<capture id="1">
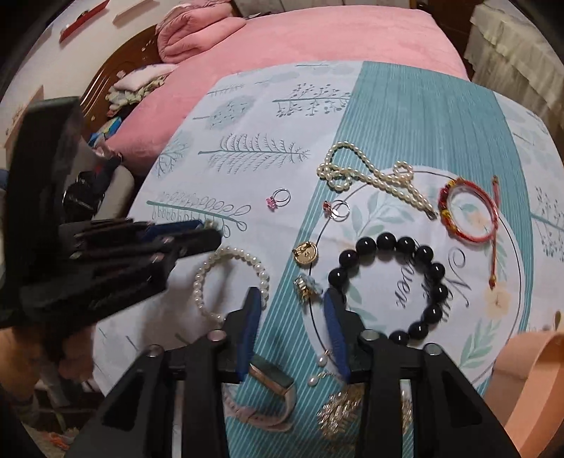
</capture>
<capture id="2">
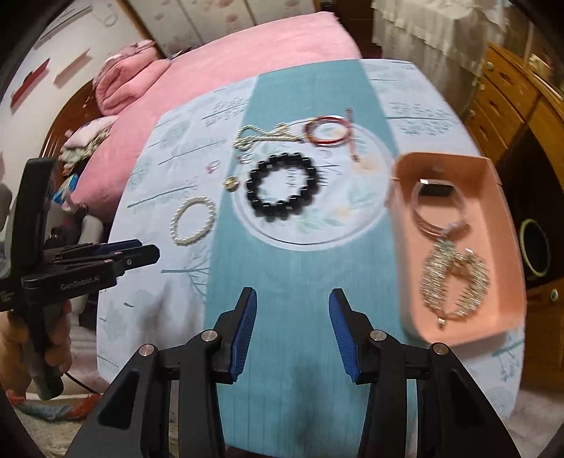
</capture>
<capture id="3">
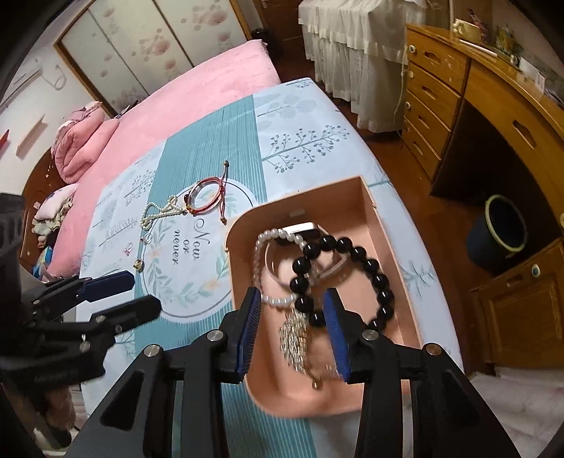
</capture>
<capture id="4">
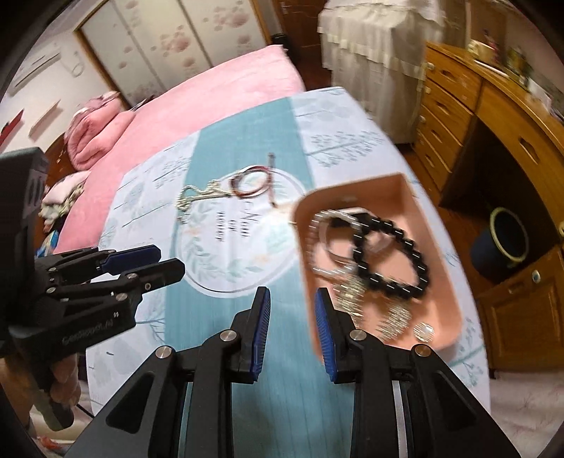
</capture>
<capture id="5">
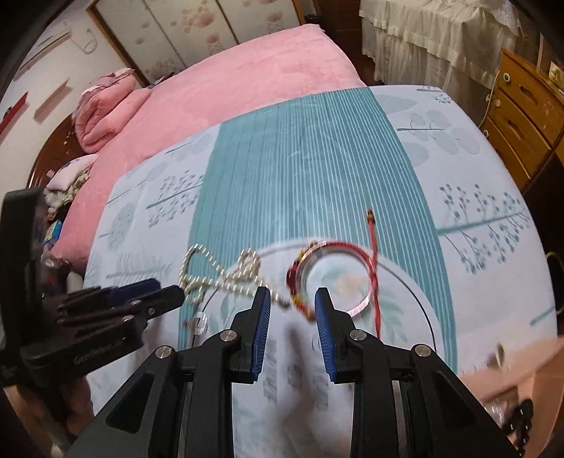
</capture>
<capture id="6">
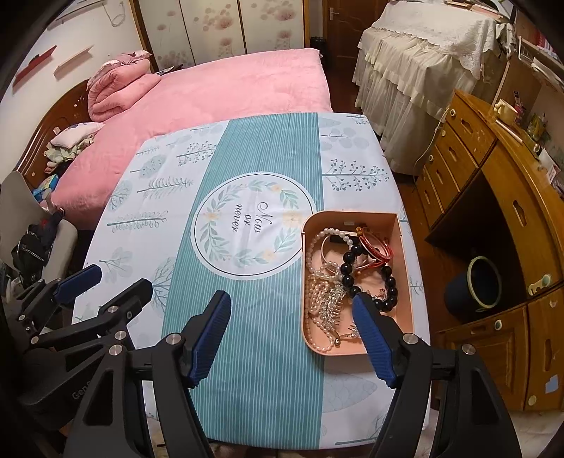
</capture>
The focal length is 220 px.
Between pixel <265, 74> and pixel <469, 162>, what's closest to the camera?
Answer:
pixel <469, 162>
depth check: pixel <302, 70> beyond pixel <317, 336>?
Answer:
yes
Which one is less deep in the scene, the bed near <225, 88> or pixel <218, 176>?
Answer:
pixel <218, 176>
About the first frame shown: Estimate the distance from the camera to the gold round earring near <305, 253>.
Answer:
16.9 centimeters
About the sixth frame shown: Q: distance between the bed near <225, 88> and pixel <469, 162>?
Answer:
124.6 centimeters
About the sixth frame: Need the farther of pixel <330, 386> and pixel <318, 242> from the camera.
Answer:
pixel <318, 242>
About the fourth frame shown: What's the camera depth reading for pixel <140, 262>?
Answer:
15.8 centimeters
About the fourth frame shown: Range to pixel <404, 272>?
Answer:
20.6 centimeters
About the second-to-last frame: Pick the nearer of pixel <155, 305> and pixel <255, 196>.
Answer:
pixel <155, 305>
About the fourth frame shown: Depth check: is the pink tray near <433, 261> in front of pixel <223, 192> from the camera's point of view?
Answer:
yes
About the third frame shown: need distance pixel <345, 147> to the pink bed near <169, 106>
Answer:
121.3 centimeters
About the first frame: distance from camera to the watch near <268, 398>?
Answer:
14.2 centimeters
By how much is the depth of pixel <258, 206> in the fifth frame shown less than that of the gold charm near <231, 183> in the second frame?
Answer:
7.2 centimeters
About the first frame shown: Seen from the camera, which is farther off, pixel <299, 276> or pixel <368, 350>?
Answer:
pixel <299, 276>
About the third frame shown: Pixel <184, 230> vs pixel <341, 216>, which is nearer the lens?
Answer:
pixel <341, 216>
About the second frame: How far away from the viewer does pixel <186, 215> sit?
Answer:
28.2 centimeters
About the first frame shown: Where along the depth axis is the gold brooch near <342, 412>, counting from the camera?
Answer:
11.3 centimeters
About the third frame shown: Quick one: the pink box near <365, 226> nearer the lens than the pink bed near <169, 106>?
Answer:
yes
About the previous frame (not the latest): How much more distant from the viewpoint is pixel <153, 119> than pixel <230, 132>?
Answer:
54.5 centimeters
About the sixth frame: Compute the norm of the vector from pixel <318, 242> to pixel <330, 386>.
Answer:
19.5 centimeters
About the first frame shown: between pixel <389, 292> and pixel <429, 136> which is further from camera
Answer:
pixel <429, 136>
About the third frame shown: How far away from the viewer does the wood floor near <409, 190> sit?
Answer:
92.4 centimeters
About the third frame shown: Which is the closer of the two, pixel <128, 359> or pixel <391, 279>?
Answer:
pixel <391, 279>
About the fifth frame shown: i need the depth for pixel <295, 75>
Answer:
55.4 centimeters
